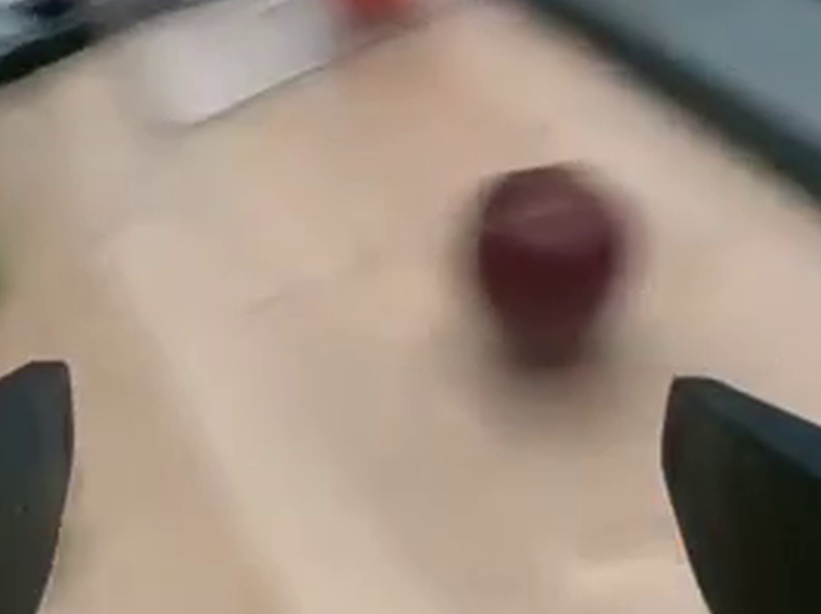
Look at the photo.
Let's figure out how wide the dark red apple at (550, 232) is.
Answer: 5.7 centimetres
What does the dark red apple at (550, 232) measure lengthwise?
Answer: 8.1 centimetres
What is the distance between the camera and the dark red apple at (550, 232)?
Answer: 38.4 centimetres
